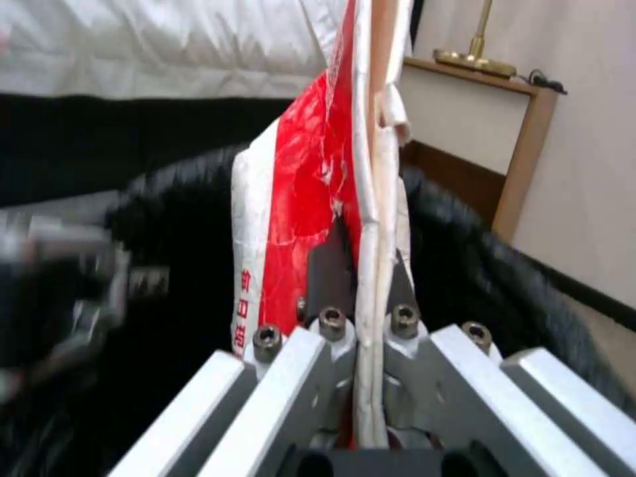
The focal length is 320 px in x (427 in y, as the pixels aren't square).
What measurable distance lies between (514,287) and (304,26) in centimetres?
69.0

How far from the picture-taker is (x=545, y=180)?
1032mm

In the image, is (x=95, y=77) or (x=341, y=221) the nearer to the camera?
(x=341, y=221)

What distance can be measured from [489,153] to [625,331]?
577 millimetres

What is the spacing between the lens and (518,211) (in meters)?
1.031

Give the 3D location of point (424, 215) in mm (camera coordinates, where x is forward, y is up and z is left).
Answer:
(194, 11, -64)

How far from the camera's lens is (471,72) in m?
0.824

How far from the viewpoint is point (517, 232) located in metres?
1.103

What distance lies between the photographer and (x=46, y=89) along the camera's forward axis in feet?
1.426

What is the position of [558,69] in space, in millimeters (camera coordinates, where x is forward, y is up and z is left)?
(979, 390, -735)

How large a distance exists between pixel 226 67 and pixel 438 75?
57.3cm

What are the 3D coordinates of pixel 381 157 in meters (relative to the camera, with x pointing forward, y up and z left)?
(0.106, 0.020, -0.021)

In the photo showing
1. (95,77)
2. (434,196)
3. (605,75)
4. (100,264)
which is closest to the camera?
(100,264)

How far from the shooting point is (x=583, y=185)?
0.969m

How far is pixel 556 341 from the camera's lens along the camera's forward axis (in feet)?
0.481

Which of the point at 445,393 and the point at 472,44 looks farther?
the point at 472,44

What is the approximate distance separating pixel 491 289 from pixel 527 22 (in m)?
1.152

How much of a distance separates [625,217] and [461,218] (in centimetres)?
108.2

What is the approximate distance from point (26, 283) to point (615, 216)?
126.8 centimetres

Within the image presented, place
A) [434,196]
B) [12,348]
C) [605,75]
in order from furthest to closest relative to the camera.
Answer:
[605,75], [434,196], [12,348]

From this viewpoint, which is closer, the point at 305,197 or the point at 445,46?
the point at 305,197

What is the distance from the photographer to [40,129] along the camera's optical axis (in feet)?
1.559

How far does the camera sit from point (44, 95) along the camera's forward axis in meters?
0.437
